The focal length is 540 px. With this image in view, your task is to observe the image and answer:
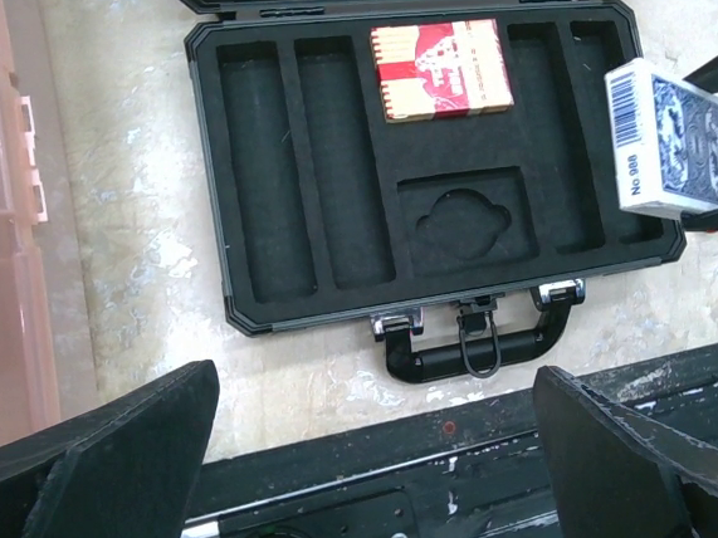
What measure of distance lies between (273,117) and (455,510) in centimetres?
31.4

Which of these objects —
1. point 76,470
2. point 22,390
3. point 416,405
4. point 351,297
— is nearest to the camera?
point 76,470

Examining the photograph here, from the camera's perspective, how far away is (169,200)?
402mm

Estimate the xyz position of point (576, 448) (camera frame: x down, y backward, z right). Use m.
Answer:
(0.037, -0.108, 0.045)

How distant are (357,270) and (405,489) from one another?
165 millimetres

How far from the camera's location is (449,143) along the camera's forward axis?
37.5cm

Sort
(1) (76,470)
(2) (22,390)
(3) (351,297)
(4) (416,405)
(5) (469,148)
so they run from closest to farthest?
(1) (76,470) < (2) (22,390) < (3) (351,297) < (5) (469,148) < (4) (416,405)

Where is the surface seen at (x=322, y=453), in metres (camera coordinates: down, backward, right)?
(0.133, -0.393, -0.026)

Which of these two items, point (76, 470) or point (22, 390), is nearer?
point (76, 470)

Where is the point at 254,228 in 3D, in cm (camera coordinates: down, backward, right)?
(-2.7, -37.2, -6.9)

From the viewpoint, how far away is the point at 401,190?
1.236ft

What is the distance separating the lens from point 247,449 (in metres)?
0.39

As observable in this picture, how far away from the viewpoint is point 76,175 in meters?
0.40

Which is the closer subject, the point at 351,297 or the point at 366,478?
the point at 351,297

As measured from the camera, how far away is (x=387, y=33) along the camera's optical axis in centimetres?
37.4

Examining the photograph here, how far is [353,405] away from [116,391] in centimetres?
16.4

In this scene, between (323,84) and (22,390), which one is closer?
(22,390)

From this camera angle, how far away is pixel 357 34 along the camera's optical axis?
0.38m

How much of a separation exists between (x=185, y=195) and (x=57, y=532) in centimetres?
34.6

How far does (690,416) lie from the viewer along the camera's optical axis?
1.385ft

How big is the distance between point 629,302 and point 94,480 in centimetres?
43.5

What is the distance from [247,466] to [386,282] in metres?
0.16

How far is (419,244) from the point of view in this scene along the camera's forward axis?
0.38 m
